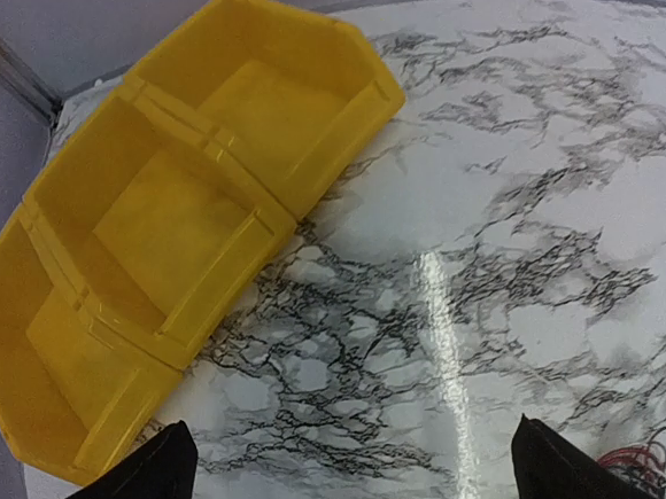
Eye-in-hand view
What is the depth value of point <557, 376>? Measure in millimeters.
208 mm
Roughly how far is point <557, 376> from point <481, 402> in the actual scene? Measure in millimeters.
53 mm
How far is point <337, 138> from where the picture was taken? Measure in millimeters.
245 mm
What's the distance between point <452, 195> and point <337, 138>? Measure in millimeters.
90 mm
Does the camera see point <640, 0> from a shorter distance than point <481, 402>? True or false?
false
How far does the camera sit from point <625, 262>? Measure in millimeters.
222 mm
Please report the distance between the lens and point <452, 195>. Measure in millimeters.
261 mm
